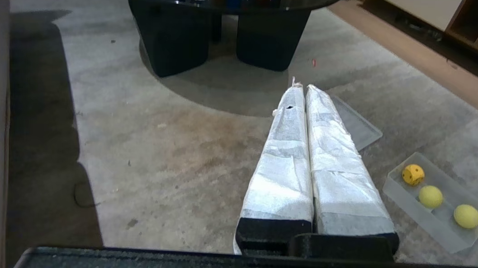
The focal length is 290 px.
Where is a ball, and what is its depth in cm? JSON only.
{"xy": [429, 194], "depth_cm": 88.2}
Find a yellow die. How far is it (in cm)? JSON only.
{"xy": [413, 173], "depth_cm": 94.0}
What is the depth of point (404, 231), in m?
0.837
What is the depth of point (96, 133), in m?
0.925
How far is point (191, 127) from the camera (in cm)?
101.0
